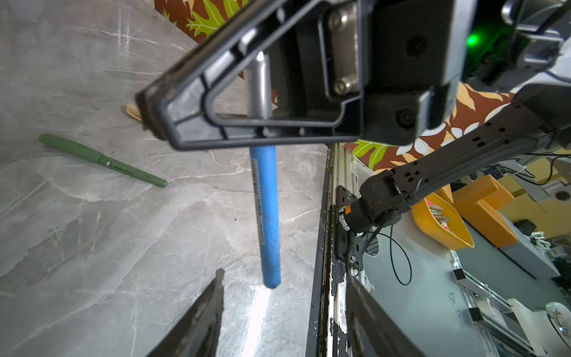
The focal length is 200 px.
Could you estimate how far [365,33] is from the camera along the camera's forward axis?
0.243 ft

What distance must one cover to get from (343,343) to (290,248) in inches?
6.11

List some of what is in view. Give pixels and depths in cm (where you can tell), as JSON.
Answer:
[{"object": "green pen", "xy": [102, 160], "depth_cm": 25.5}, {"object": "blue pen", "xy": [266, 216]}]

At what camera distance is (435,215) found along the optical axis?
70.3cm

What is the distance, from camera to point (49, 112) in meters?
0.260

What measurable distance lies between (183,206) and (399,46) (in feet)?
0.985

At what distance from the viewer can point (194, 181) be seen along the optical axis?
32.1cm

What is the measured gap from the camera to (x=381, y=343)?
0.060 m

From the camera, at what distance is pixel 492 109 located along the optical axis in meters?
0.529

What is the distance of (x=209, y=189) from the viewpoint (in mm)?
328

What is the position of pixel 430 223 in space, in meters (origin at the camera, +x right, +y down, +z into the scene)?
(0.469, 0.142, 0.642)

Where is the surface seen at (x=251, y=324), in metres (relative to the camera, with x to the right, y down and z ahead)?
(-0.043, 0.179, 0.259)

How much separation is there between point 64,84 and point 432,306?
83.3 centimetres

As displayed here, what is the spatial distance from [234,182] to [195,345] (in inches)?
12.26

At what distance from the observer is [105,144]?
27.7 cm

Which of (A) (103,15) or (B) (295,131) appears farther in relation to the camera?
(A) (103,15)

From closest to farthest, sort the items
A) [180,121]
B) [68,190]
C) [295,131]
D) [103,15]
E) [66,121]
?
1. [180,121]
2. [295,131]
3. [68,190]
4. [66,121]
5. [103,15]

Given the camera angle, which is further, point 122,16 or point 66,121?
point 122,16
